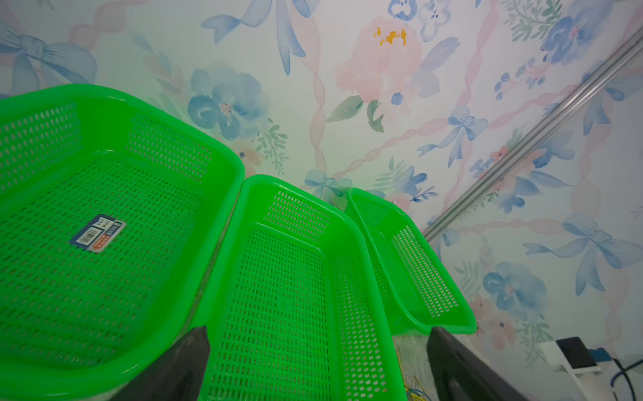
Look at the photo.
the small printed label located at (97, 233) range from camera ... 0.306 m
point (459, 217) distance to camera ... 0.847 m
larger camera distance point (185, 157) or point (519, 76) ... point (519, 76)
